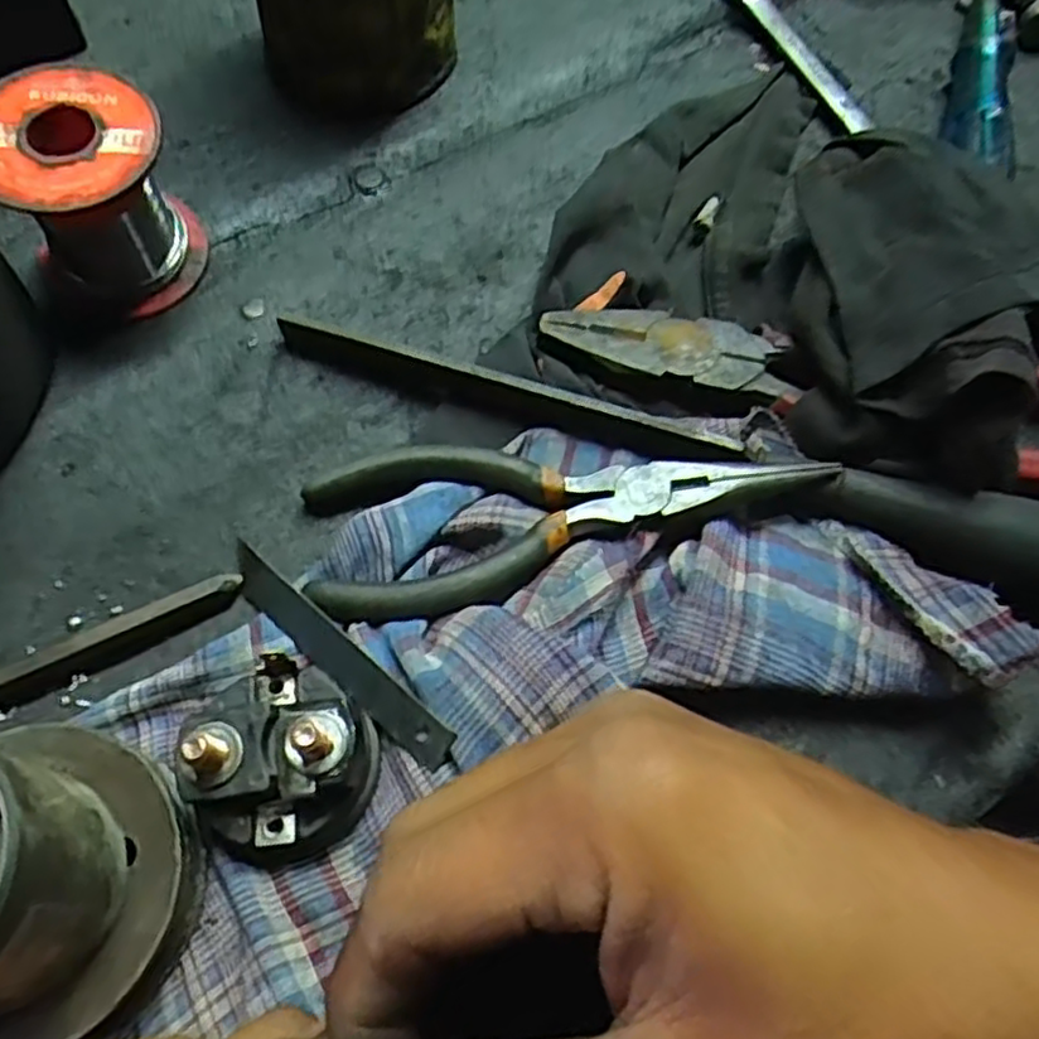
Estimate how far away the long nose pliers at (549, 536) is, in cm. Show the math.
Opposite edges: (305, 593), (840, 469)
Actual size across the line of sight ~ 15.7 cm
Apparent size = sqrt((840 - 305)**2 + (593 - 469)**2) = 549 px
Focal length ~ 820 px
Depth = focal length * actual size / apparent size = 820 * 15.7 / 549 = 23.4 cm
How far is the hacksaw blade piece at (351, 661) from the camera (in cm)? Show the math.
Opposite edges: (237, 558), (449, 761)
Actual size across the line of sight ~ 8.0 cm
Apparent size = sqrt((449 - 237)**2 + (761 - 558)**2) = 294 px
Depth = focal length * actual size / apparent size = 820 * 8.0 / 294 = 22.3 cm
